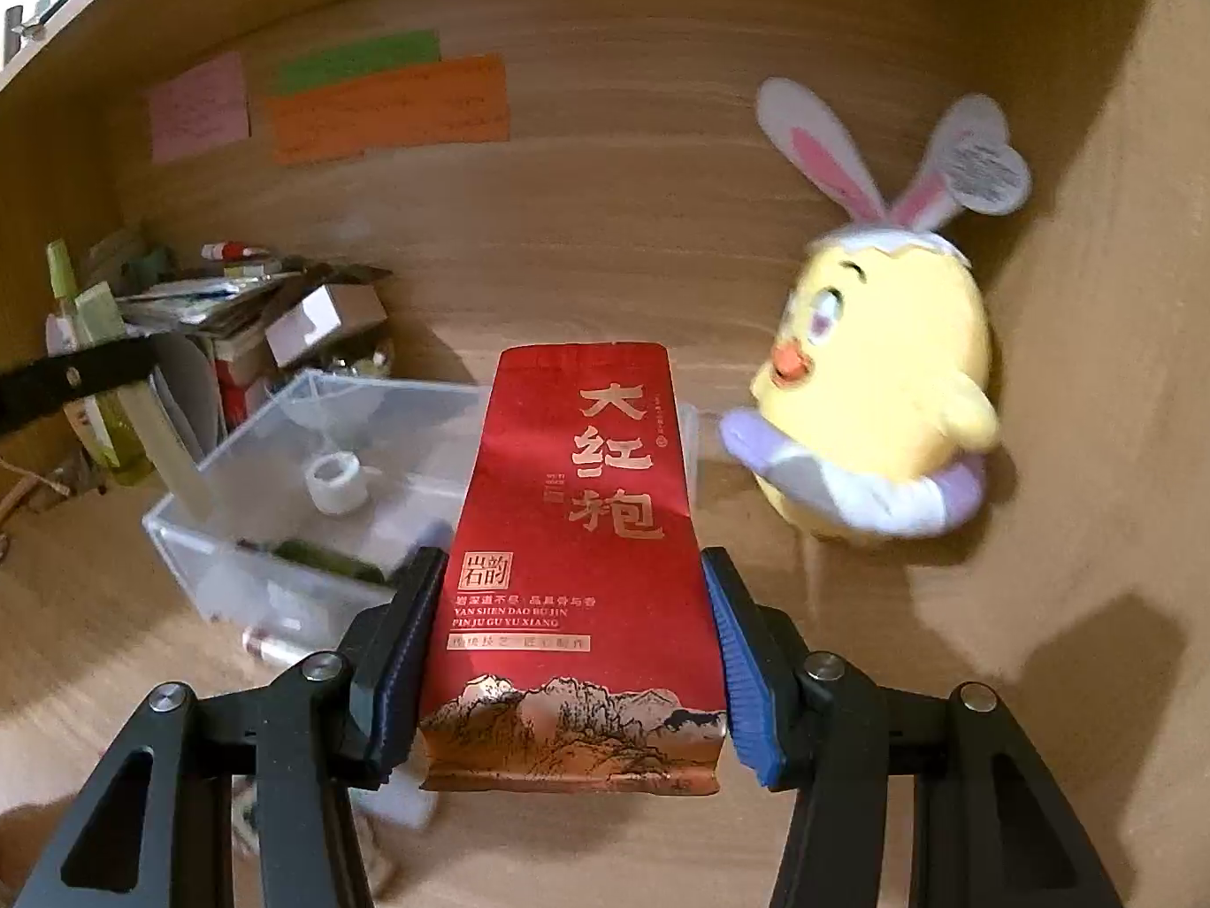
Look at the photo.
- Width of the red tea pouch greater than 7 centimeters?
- no
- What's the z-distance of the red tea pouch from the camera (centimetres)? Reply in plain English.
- Roughly 11.1 centimeters.
